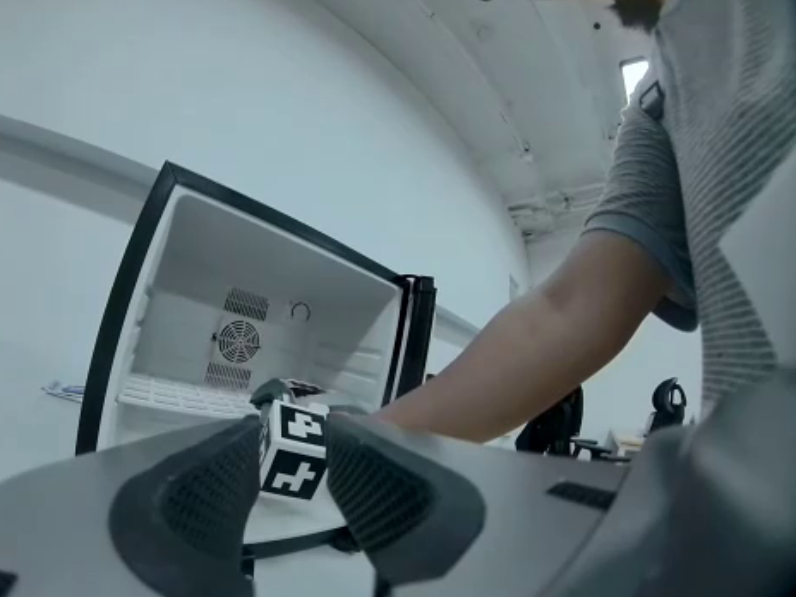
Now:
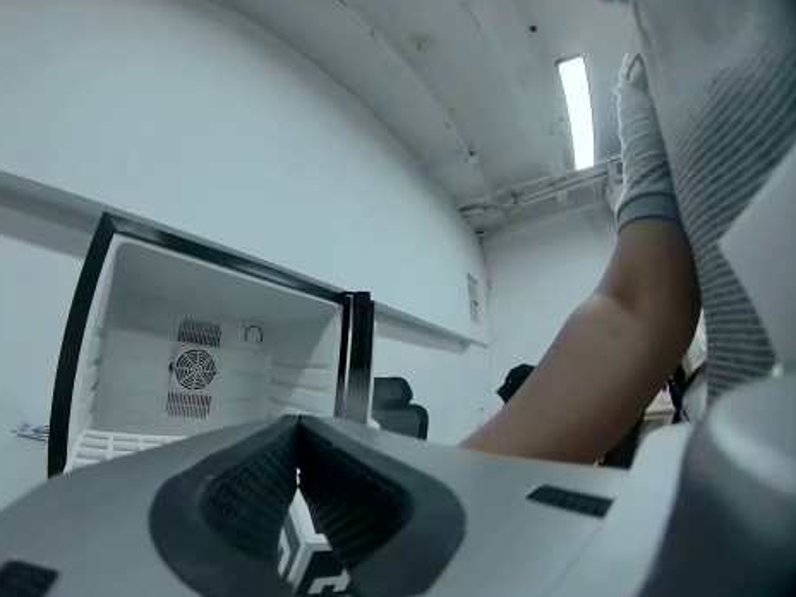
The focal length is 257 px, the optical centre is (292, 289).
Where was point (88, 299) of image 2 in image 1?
[141, 254]
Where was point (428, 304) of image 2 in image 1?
[469, 303]
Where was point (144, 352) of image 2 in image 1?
[189, 319]
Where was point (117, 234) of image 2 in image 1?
[179, 185]
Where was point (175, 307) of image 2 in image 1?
[225, 276]
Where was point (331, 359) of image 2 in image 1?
[386, 345]
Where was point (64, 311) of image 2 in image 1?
[105, 274]
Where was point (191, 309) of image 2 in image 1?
[241, 279]
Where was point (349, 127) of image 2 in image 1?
[403, 112]
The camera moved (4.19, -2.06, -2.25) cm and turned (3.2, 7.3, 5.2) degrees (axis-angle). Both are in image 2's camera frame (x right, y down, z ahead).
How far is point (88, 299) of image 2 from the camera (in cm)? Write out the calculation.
In image 1: (141, 254)
Lens distortion: too large to triangulate
Estimated depth: about 24.7 cm
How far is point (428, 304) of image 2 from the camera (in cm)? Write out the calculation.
In image 1: (469, 303)
Lens distortion: too large to triangulate
Estimated depth: about 183.8 cm
